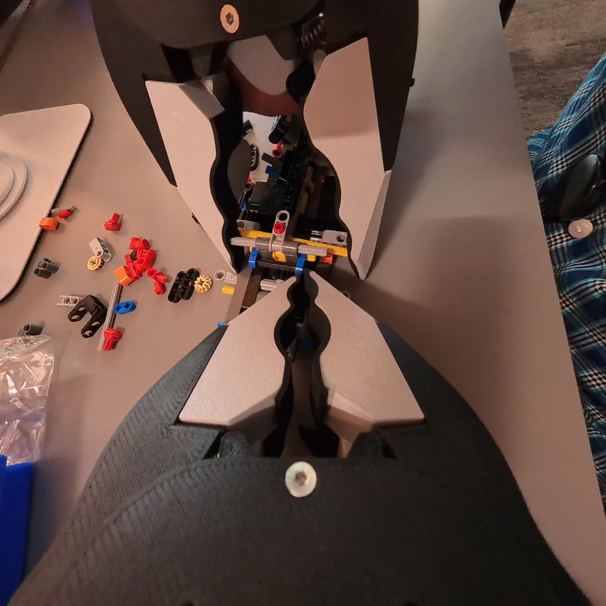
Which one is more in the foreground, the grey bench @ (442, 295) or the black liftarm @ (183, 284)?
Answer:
The grey bench.
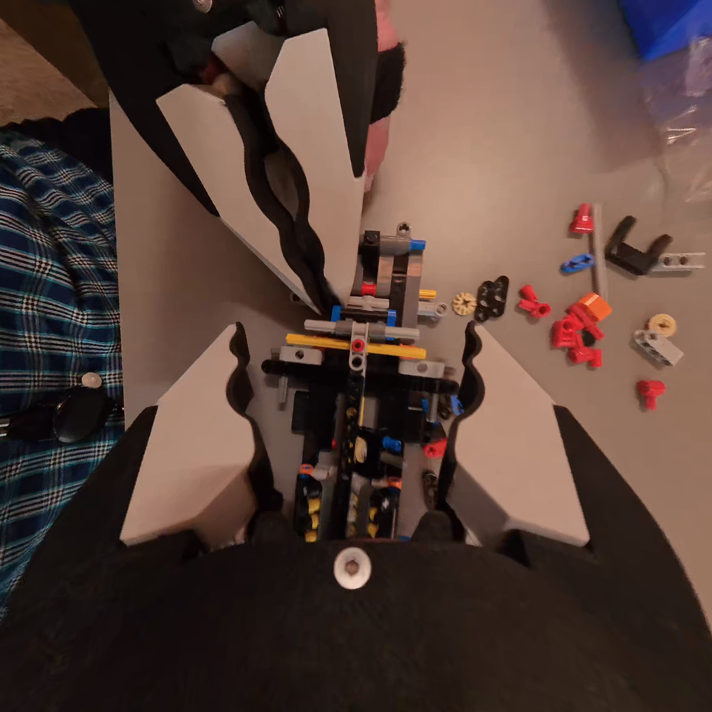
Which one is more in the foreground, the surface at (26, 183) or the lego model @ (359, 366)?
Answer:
The lego model @ (359, 366).
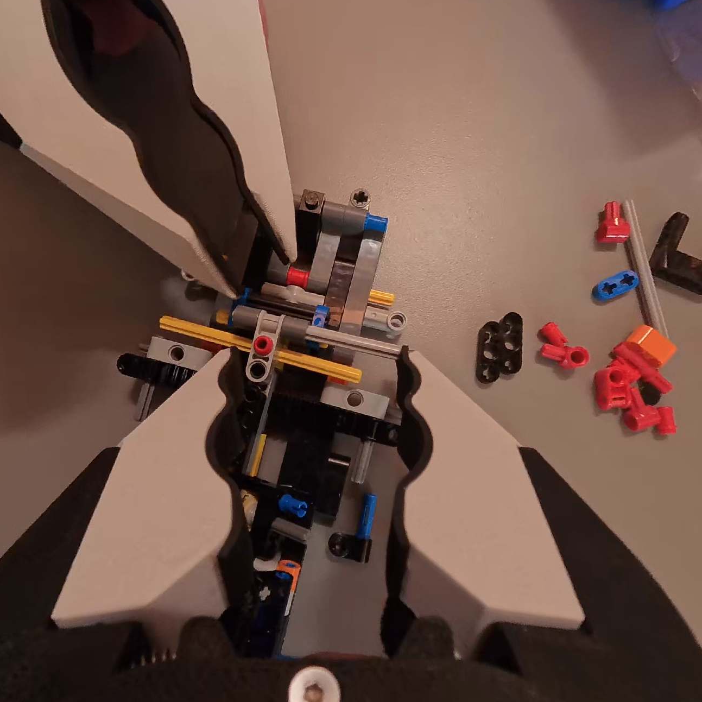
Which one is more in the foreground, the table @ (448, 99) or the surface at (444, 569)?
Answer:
The surface at (444, 569).
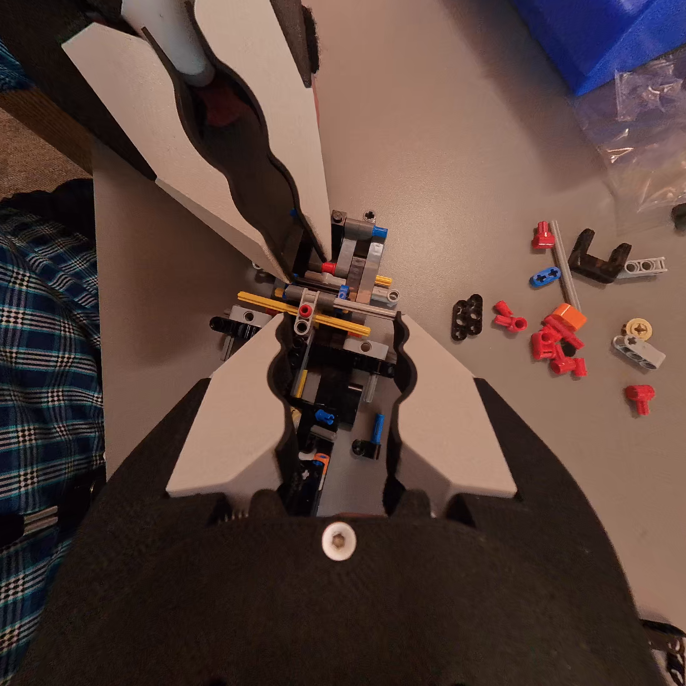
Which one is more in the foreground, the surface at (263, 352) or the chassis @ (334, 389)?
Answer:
The surface at (263, 352).
